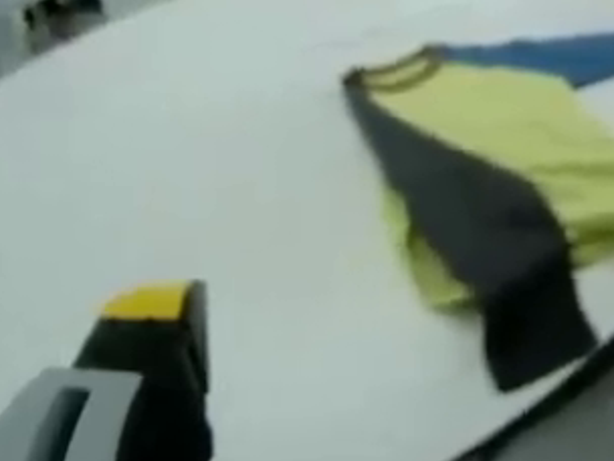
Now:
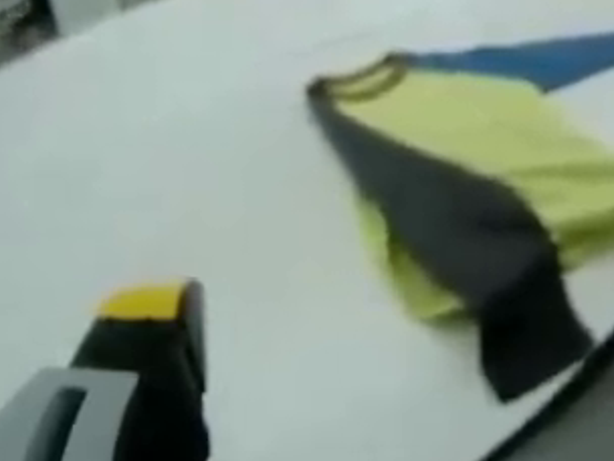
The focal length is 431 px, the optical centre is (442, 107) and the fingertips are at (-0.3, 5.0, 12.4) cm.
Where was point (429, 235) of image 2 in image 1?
[446, 227]
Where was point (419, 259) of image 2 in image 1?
[435, 247]
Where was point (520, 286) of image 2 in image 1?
[529, 281]
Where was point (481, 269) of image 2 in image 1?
[492, 263]
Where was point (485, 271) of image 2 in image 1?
[496, 266]
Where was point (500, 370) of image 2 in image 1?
[502, 363]
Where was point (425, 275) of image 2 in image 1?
[439, 263]
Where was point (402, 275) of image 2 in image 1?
[418, 261]
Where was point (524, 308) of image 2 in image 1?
[531, 303]
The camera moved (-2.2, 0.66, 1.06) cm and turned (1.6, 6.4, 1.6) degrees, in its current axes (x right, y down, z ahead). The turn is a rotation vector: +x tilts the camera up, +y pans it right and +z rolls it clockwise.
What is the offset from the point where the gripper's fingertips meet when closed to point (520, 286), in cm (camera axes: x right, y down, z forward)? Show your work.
Match in image 1: (529, 281)
Lens distortion: significant, but it mostly cancels in the depth
Without the rotation = (529, 281) rotated by (-1.6, -6.4, -1.6) degrees = (485, 290)
Parallax in x = 485 - 520 = -35 px
Pixels from centre = 485 - 442 = 43 px
Depth = (focal length * move right - pixels from centre * move ahead) / parallax = (431 * (-2.2) - 43 * 1.06) / (-35) = (-948.2 - 45.58) / (-35) = -993.78 / (-35) = 28.4 cm
Right of the camera ~ 5.5 cm
Down from the camera ~ 12.7 cm
From the fingertips = (right, down, depth) - fingertips = (5.5, 12.7, 28.4) - (-0.3, 5.0, 12.4) = (5.8, 7.7, 16.0) cm
Between the fingers? no
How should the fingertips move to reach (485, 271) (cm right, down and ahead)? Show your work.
Match in image 1: (496, 266)
Lens distortion: small
Without the rotation = (496, 266) rotated by (-1.6, -6.4, -1.6) degrees = (452, 278)
Parallax in x = 452 - 485 = -33 px
Pixels from centre = 452 - 442 = 10 px
Depth = (focal length * move right - pixels from centre * move ahead) / parallax = (431 * (-2.2) - 10 * 1.06) / (-33) = (-948.2 - 10.6) / (-33) = -958.8 / (-33) = 29.1 cm
Right of the camera ~ 3.1 cm
Down from the camera ~ 11.7 cm
From the fingertips = (right, down, depth) - fingertips = (3.1, 11.7, 29.1) - (-0.3, 5.0, 12.4) = (3.4, 6.7, 16.7) cm
Between the fingers? no
